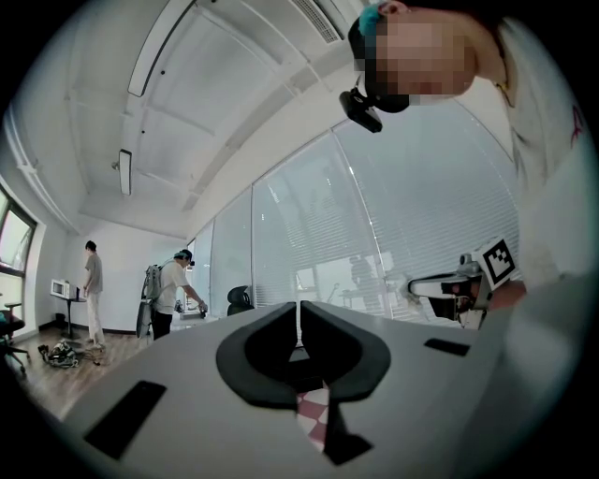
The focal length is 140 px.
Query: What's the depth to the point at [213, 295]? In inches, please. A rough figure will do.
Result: In camera coordinates, the point at [213, 295] has a depth of 69in.
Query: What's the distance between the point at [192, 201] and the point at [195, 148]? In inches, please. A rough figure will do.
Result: The distance of the point at [192, 201] from the point at [195, 148] is about 77in.
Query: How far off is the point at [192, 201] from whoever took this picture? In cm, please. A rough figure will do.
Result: In this image, the depth of the point at [192, 201] is roughly 344cm.
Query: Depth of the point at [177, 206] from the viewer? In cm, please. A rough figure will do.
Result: Looking through the camera, the point at [177, 206] is about 336cm away.
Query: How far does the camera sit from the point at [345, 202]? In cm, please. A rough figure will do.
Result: The point at [345, 202] appears at a camera distance of 92cm.
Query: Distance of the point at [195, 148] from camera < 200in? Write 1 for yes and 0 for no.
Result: 1
